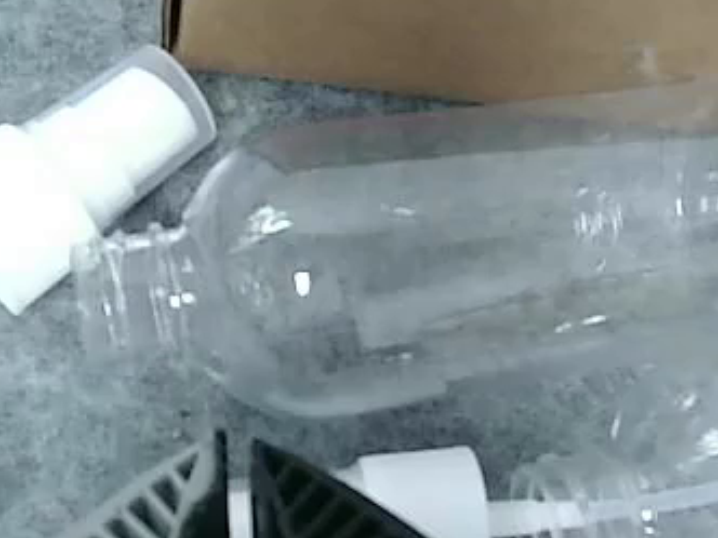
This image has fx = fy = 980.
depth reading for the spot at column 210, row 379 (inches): 5.5
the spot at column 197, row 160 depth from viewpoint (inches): 6.2
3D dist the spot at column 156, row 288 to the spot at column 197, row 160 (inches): 1.1
